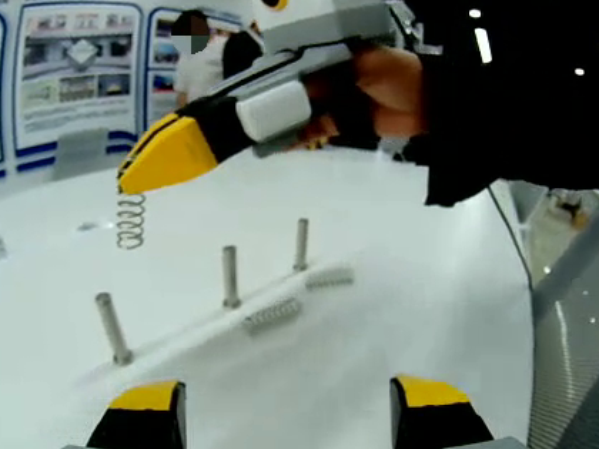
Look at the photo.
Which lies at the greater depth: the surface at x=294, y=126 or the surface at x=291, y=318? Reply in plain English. The surface at x=291, y=318 lies farther out.
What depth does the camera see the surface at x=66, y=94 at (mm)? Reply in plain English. About 1423 mm.
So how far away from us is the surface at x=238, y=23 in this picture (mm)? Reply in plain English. Its depth is about 2356 mm.
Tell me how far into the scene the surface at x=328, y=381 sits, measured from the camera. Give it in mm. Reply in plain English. Looks like 188 mm.
